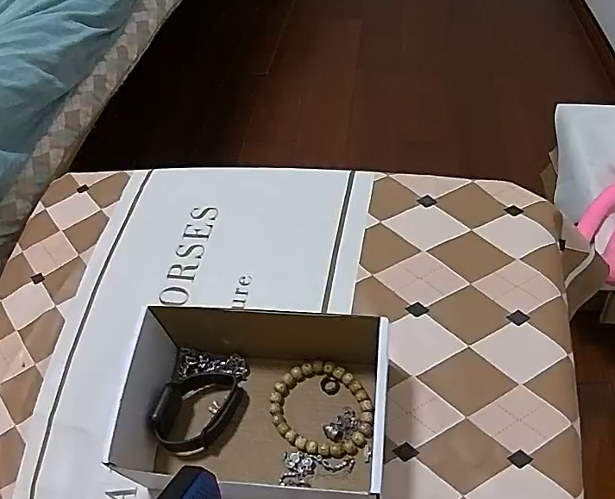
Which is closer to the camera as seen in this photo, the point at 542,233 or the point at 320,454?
the point at 320,454

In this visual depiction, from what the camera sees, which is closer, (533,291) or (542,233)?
(533,291)

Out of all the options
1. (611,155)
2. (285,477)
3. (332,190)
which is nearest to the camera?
(285,477)

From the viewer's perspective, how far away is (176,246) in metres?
0.505

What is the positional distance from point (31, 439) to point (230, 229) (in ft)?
0.880

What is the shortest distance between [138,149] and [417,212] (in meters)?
1.034

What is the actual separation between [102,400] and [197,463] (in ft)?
0.351

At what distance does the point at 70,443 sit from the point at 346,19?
156.7 cm

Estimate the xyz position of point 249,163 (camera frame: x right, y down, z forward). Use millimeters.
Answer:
(-141, -203, 1246)

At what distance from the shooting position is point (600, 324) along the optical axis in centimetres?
85.5

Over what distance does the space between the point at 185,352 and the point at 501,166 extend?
3.126 feet

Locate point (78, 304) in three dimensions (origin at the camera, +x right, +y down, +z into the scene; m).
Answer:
(-0.224, 0.045, 0.480)

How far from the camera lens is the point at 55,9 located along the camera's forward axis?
685 mm

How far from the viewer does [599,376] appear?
79.5cm

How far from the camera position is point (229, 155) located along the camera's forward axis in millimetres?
1274

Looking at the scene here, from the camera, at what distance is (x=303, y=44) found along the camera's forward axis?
5.103ft

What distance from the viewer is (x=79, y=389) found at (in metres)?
0.425

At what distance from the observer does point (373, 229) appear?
0.485 m

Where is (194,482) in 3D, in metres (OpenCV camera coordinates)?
(-0.025, 0.045, 0.098)

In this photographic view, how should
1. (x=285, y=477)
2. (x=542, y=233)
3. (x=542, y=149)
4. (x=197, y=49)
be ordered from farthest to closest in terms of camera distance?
1. (x=197, y=49)
2. (x=542, y=149)
3. (x=542, y=233)
4. (x=285, y=477)

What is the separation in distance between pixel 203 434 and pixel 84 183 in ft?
1.177

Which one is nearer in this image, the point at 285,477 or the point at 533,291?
the point at 285,477

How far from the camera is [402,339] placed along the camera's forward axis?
413 millimetres
